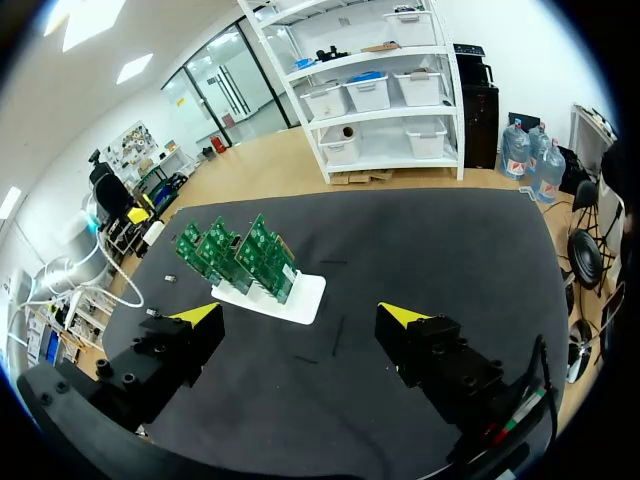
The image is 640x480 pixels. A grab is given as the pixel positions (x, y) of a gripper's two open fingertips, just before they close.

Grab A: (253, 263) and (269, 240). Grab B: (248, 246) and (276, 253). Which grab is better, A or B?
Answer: B

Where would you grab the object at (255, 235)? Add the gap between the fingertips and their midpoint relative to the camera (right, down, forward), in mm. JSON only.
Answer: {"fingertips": [[249, 282], [269, 226]], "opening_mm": 81, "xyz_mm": [-55, 22, 243]}

